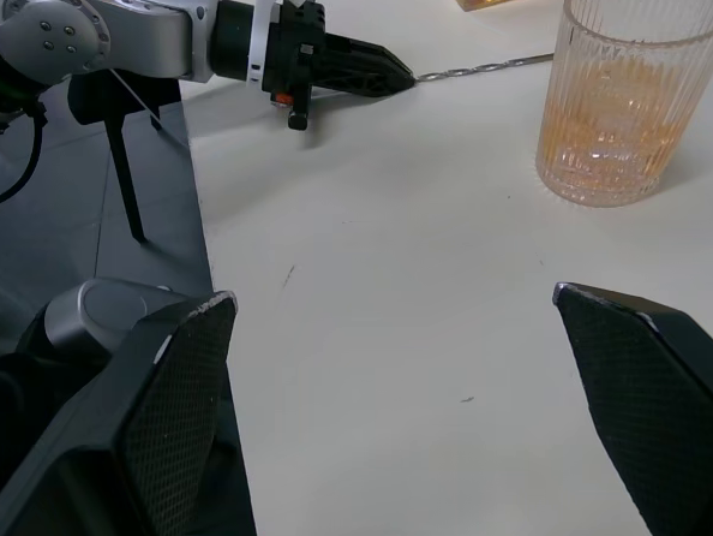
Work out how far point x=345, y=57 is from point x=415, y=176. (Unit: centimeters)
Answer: 9.5cm
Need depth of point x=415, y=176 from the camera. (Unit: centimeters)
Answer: 28.8cm
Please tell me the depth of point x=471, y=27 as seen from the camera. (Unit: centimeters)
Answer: 37.2cm
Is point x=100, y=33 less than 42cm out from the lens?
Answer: Yes
